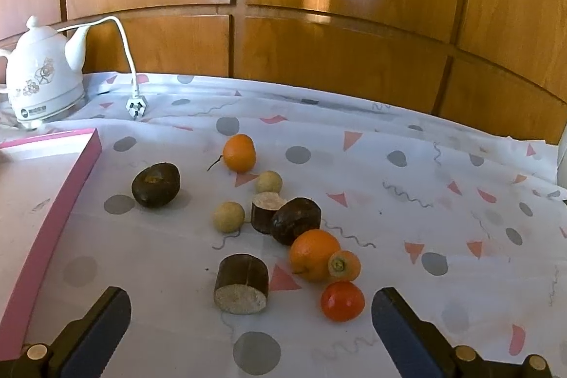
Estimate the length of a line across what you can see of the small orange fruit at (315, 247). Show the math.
Physical size ≈ 3.8 cm
Edges: (303, 278), (322, 230)
Apparent size = √((322 - 303)² + (278 - 230)²) = 52 px
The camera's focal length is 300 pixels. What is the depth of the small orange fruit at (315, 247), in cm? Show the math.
Distance from the camera = focal length · physical size / apparent size = 300 · 3.8 / 52 = 21.9 cm
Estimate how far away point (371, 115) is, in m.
0.461
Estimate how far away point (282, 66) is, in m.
0.484
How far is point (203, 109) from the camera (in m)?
0.451
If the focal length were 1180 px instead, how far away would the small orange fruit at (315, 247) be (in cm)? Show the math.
Distance from the camera = focal length · physical size / apparent size = 1180 · 3.8 / 52 = 86.2 cm
